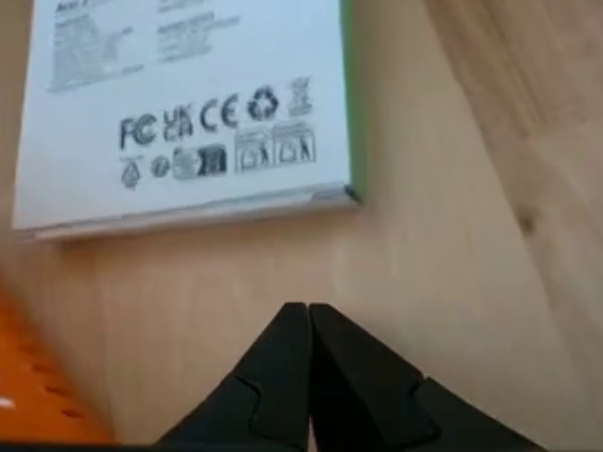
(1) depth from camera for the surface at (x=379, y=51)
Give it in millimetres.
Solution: 129 millimetres
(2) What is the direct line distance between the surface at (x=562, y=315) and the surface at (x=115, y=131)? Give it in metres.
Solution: 0.099 metres
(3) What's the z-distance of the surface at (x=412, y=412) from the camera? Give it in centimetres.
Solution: 6.5 centimetres
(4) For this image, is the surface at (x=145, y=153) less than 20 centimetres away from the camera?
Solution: yep
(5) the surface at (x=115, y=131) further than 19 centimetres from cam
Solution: nope
